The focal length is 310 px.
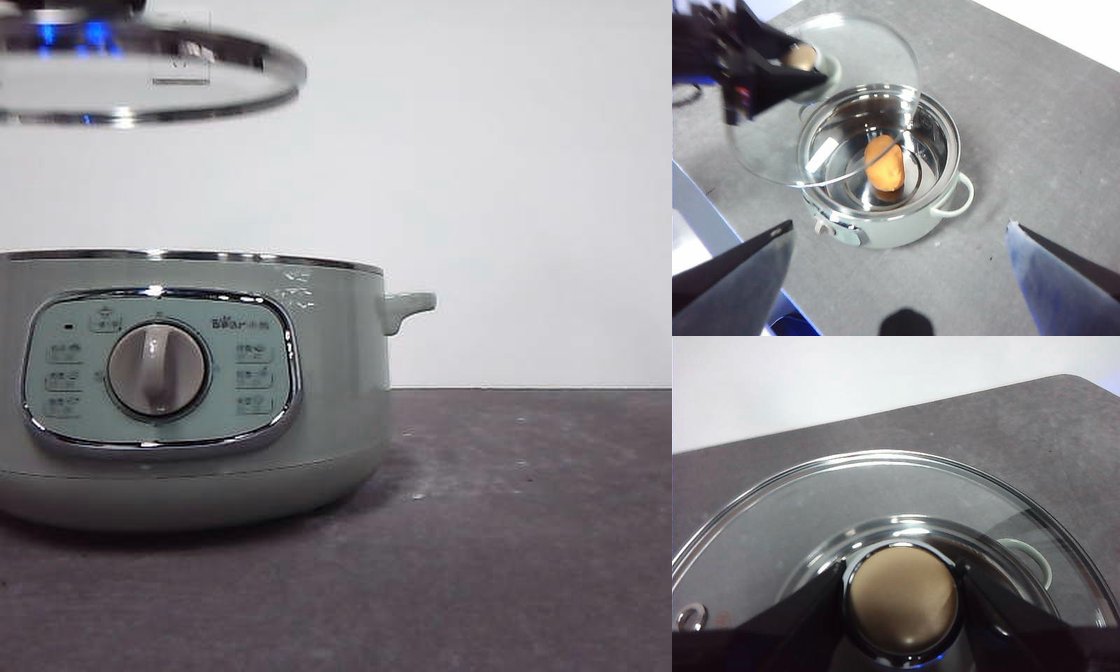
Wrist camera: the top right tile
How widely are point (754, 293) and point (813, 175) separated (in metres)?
0.38

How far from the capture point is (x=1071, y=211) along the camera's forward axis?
0.54 metres

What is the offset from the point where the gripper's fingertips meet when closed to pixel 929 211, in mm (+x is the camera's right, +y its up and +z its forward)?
(37, -34, 291)

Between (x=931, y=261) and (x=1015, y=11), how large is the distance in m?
0.65

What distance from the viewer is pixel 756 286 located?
0.10 m

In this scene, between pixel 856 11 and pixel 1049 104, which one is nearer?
pixel 1049 104

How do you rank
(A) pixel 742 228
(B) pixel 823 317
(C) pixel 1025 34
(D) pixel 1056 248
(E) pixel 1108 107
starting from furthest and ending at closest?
(C) pixel 1025 34 > (E) pixel 1108 107 > (A) pixel 742 228 > (B) pixel 823 317 > (D) pixel 1056 248

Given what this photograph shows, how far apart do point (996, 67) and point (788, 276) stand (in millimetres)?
598

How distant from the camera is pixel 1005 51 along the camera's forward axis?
73.8cm

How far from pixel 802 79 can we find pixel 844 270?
0.999 ft

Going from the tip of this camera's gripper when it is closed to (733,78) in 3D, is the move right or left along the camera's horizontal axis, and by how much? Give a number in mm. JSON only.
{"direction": "left", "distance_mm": 162}

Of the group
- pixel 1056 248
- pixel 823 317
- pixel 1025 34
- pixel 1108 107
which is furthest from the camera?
pixel 1025 34

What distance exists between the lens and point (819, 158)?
0.51 meters

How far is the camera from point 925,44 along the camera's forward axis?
759mm

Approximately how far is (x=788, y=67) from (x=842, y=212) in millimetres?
186

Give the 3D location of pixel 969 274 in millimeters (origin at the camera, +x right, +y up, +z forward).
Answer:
(105, -168, 493)

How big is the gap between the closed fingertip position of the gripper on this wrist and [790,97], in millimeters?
264

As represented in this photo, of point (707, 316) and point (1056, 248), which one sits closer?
point (707, 316)

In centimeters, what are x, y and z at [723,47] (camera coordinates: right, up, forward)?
(-17.0, 11.4, 30.2)

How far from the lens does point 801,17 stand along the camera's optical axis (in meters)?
0.82

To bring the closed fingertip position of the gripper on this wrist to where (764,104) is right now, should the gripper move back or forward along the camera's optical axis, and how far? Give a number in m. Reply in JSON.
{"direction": "forward", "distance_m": 0.196}

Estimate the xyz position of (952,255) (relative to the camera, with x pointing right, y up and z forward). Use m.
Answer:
(0.083, -0.142, 0.509)

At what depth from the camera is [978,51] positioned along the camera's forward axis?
74.2 cm

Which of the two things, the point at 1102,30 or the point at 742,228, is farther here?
the point at 1102,30

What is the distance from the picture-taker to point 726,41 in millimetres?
307

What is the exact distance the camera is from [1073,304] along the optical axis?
0.298ft

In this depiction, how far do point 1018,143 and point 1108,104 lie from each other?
8.63 inches
